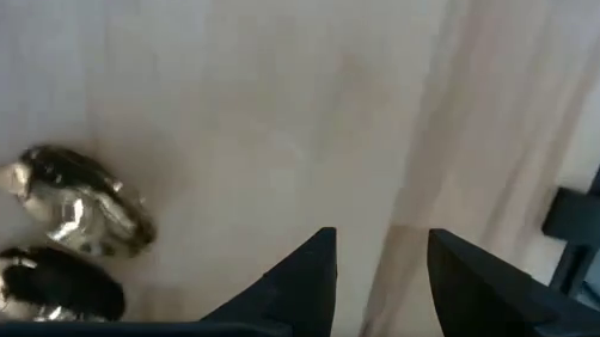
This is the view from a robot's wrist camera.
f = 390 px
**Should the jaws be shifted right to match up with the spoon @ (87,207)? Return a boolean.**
false

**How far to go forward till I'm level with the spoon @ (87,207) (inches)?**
Around 1.7 inches to go.

